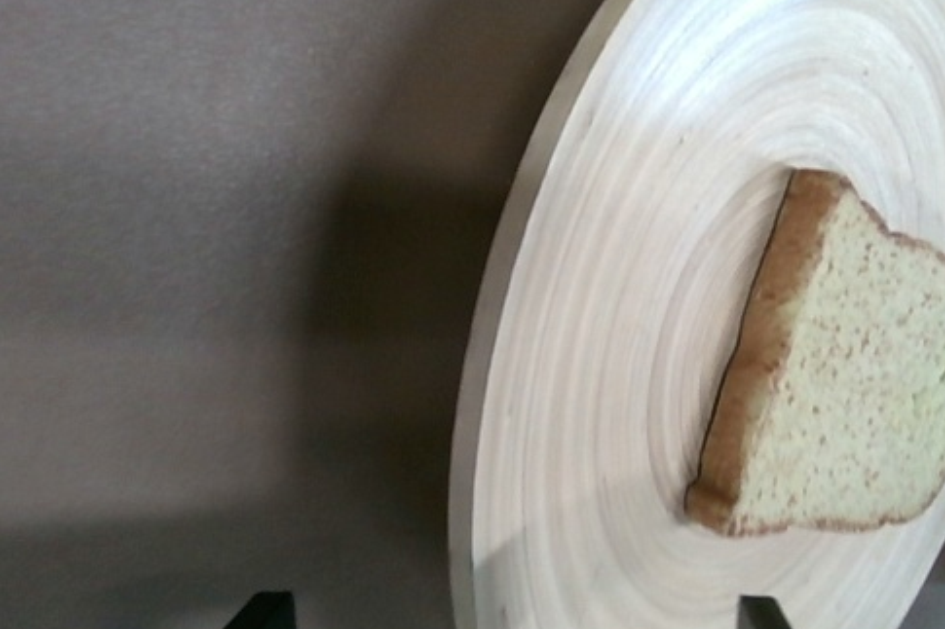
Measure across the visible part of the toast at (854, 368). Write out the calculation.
True size ~ 10.8 cm
Edges: (804, 527), (898, 233)
Size in pixels = sqrt((898 - 804)**2 + (527 - 233)**2) = 309 px
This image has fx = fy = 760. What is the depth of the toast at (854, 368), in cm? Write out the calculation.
Distance from the camera = focal length * true size / size in pixels = 760 * 10.8 / 309 = 26.6 cm
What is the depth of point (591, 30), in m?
0.154
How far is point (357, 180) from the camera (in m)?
0.154
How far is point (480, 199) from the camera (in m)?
0.176
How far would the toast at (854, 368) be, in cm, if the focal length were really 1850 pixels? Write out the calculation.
Distance from the camera = focal length * true size / size in pixels = 1850 * 10.8 / 309 = 64.7 cm
